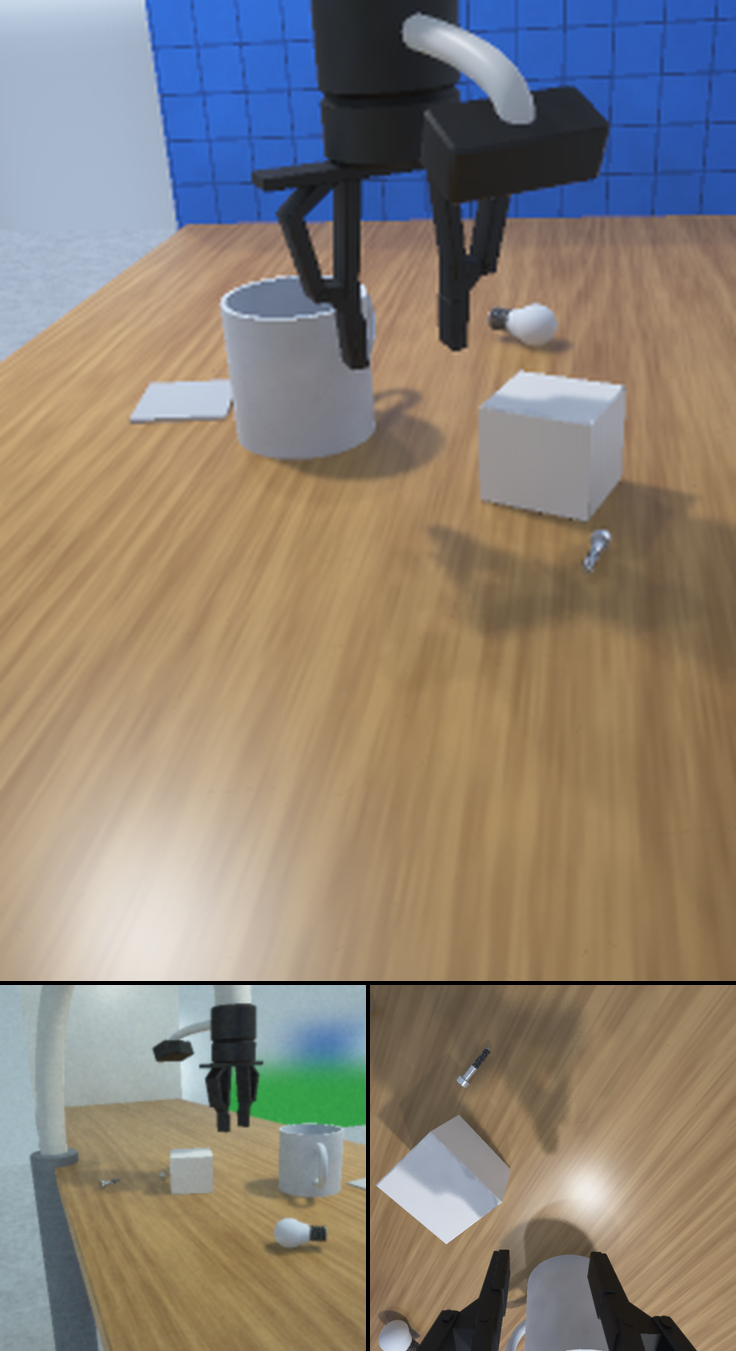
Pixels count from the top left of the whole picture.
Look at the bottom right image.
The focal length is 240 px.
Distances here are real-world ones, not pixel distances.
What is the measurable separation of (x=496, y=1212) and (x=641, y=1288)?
17.3 centimetres

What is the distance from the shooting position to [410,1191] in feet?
0.465

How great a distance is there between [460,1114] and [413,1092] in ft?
0.125

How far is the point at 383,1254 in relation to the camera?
22.7cm

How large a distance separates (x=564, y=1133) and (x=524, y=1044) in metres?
0.070

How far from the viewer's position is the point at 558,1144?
0.194 metres

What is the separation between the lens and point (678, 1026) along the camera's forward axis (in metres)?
0.167

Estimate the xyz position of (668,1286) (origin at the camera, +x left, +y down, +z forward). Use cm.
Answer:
(-11.9, 12.3, 26.2)

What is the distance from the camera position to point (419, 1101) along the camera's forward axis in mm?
173

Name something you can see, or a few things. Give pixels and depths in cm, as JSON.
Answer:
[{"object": "block", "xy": [448, 1179], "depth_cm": 14.0}, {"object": "bulb", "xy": [397, 1337], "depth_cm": 24.4}, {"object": "mug", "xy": [560, 1309], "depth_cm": 18.7}, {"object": "bolt", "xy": [473, 1069], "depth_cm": 16.1}]

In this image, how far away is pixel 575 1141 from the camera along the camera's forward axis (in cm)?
19.4

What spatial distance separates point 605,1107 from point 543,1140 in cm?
5.3

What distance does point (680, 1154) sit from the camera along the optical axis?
0.204 meters

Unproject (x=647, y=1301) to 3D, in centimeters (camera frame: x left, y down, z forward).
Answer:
(-10.1, 14.5, 27.0)

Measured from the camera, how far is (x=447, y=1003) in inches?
5.94
